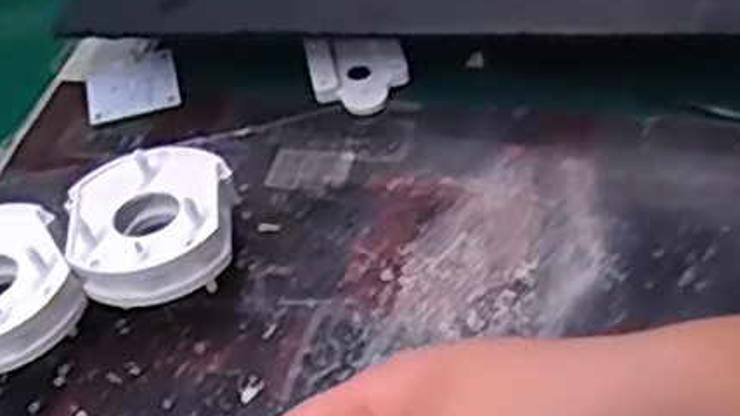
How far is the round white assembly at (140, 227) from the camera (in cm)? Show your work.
Opposite edges: (66, 227), (232, 227)
True size: about 6.6 cm
Size in pixels = 232 - 66 = 166 px
Focal length: about 1040 px
Depth = focal length * true size / size in pixels = 1040 * 6.6 / 166 = 41.3 cm
